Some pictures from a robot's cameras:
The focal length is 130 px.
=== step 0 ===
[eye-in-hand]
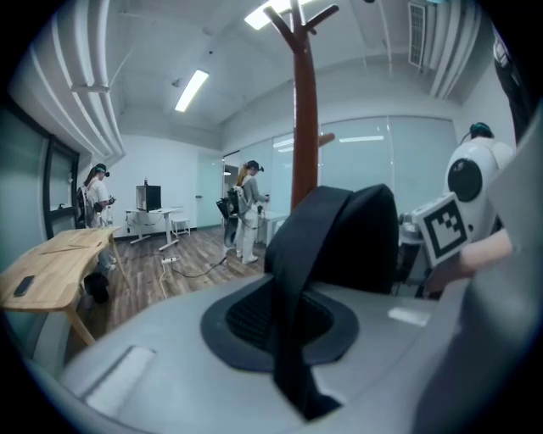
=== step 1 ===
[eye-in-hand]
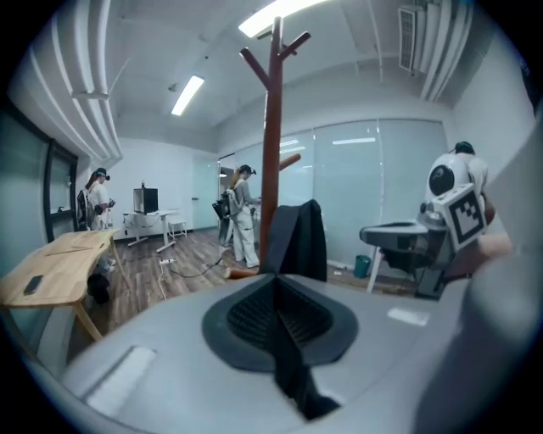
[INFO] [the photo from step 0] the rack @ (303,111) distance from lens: 0.13 m
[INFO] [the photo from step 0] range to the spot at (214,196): 4.01 m
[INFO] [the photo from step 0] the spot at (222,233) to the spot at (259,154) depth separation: 0.70 m
